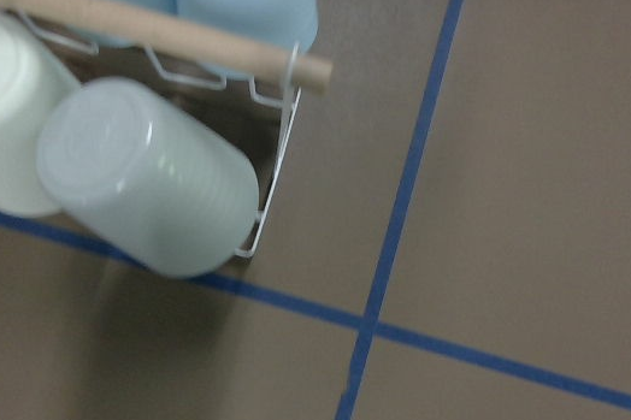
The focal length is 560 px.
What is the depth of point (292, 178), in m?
0.374
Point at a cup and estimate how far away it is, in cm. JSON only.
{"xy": [149, 178], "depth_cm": 21.1}
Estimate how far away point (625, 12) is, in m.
0.410
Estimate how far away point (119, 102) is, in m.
0.212
